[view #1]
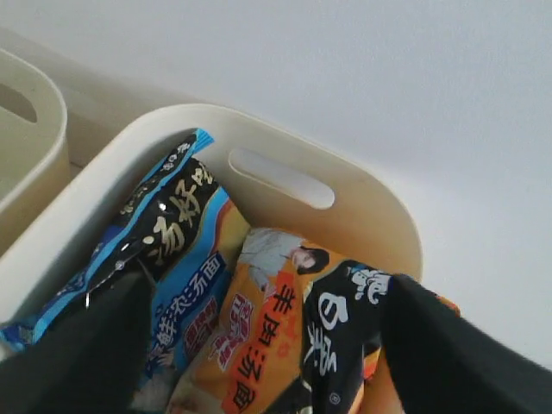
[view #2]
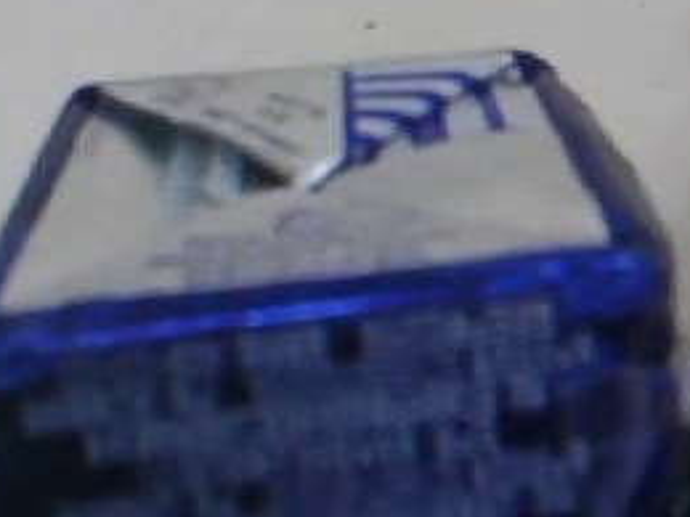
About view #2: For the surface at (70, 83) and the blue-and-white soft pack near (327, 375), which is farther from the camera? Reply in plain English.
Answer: My answer is the surface at (70, 83).
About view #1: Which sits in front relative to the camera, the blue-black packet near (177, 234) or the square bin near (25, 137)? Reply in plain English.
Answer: That's the blue-black packet.
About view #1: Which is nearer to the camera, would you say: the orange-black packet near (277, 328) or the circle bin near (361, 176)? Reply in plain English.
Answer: Pretty sure it's the orange-black packet.
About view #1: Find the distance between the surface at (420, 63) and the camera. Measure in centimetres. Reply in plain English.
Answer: About 19.8 centimetres.
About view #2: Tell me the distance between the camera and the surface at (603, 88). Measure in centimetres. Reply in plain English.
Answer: The depth is 19.0 centimetres.
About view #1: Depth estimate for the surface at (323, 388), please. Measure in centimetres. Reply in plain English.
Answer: Approximately 18.4 centimetres.
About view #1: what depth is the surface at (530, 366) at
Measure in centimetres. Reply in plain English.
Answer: 7.5 centimetres from the camera.
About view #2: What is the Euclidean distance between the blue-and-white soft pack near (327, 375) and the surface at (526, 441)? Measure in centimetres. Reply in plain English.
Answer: 1.3 centimetres or so.
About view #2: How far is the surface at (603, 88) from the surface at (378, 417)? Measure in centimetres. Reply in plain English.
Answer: About 12.3 centimetres apart.
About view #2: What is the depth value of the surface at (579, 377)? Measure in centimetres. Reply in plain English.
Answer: Around 7.7 centimetres.
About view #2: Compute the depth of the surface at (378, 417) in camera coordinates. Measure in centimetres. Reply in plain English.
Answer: Depth: 7.7 centimetres.
